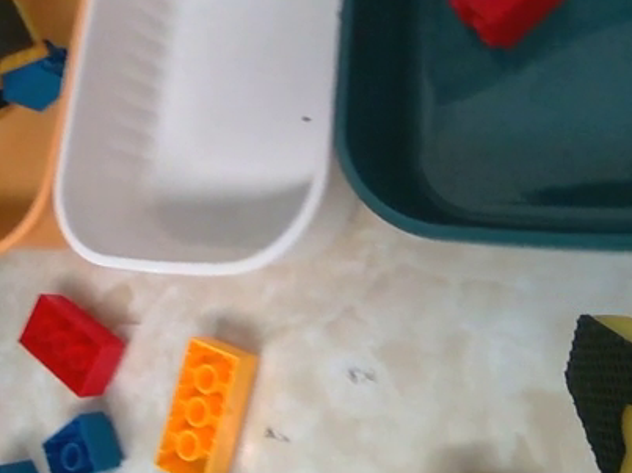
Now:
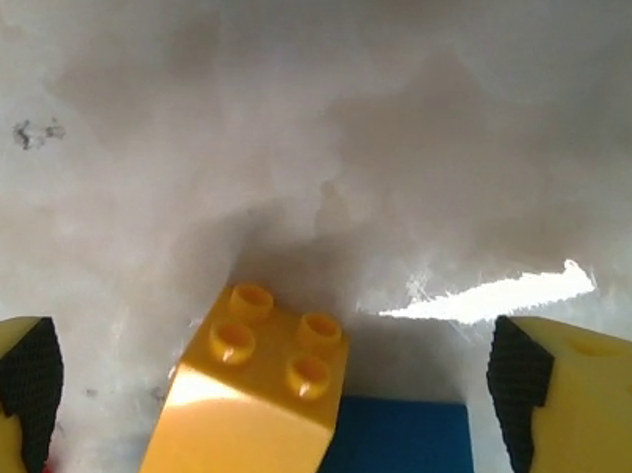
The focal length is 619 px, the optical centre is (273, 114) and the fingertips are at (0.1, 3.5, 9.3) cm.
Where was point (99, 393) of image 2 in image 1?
out of view
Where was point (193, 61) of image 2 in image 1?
[453, 353]
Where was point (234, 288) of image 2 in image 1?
out of view
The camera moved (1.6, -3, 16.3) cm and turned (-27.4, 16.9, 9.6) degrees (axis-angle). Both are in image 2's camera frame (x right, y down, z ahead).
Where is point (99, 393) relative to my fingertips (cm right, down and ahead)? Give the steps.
In image 1: out of view, so can't triangulate
Depth by eye ~ 16.1 cm
Right of the camera = (x - centre x) * depth / focal length = (99 - 273) * 16.1 / 619 = -4.5 cm
Down from the camera = (y - centre y) * depth / focal length = (393 - 114) * 16.1 / 619 = 7.3 cm
From the fingertips = (right, down, depth) - fingertips = (-4.5, 7.3, 16.1) - (0.1, 3.5, 9.3) = (-4.6, 3.8, 6.8) cm
Would the fingertips close on that exact spot? no
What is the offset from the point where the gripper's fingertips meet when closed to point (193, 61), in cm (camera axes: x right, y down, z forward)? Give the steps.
In image 1: (453, 353)
Lens distortion: small
With the camera's turn undone = (453, 353) rotated by (27.4, -16.9, -9.6) degrees = (268, 27)
Parallax in x = 268 - 193 = 75 px
Pixels from centre = 268 - 273 = -5 px
Depth = (focal length * move right - pixels from centre * move ahead) / parallax = (619 * 1.6 - (-5) * 16.3) / 75 = (990.4 - (-81.5)) / 75 = 1071.9 / 75 = 14.3 cm
Right of the camera = (x - centre x) * depth / focal length = (193 - 273) * 14.3 / 619 = -1.8 cm
Down from the camera = (y - centre y) * depth / focal length = (61 - 114) * 14.3 / 619 = -1.2 cm
From the fingertips = (right, down, depth) - fingertips = (-1.8, -1.2, 14.3) - (0.1, 3.5, 9.3) = (-1.9, -4.7, 5.0) cm
Would the fingertips close on that exact spot? no
